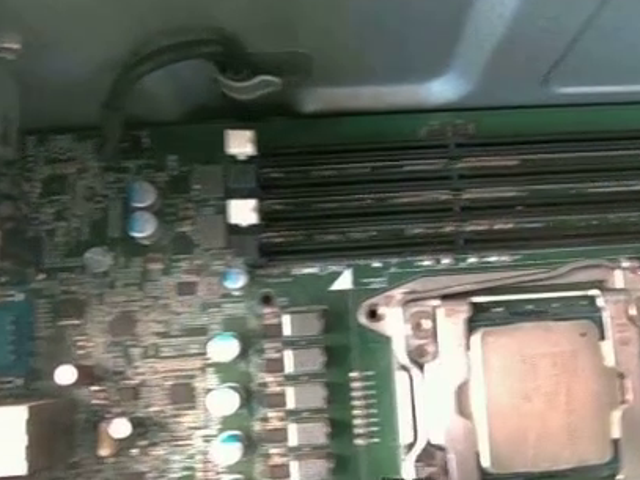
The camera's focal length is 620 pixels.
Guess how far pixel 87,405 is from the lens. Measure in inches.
7 in from the camera.
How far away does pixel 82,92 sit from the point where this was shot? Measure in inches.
It's about 7 in away.
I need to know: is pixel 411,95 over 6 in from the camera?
Yes.
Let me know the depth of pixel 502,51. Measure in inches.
The depth is 7 in.
